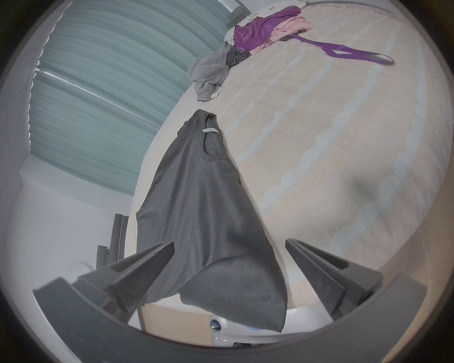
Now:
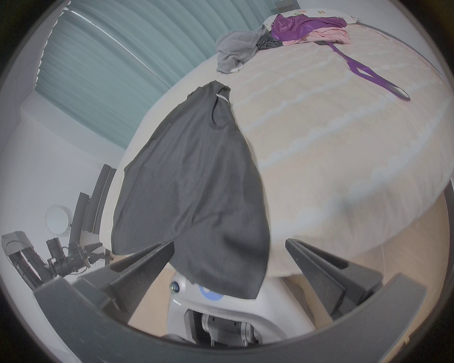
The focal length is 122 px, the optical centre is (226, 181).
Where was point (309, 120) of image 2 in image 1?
[311, 127]
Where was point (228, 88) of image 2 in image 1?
[214, 115]
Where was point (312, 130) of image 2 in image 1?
[318, 136]
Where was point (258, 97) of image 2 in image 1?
[248, 116]
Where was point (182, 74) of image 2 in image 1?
[167, 111]
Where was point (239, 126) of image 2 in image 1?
[238, 153]
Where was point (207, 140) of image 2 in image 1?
[210, 177]
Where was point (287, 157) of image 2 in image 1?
[301, 176]
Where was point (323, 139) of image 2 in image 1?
[334, 144]
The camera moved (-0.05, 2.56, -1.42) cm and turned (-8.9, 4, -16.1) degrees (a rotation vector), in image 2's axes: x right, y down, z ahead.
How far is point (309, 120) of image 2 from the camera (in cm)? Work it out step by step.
Match in image 1: (311, 127)
Lens distortion: too large to triangulate
Depth by eye ≈ 13.0 cm
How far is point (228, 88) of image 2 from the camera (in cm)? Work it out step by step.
Match in image 1: (214, 115)
Lens distortion: too large to triangulate
Depth by eye ≈ 26.6 cm
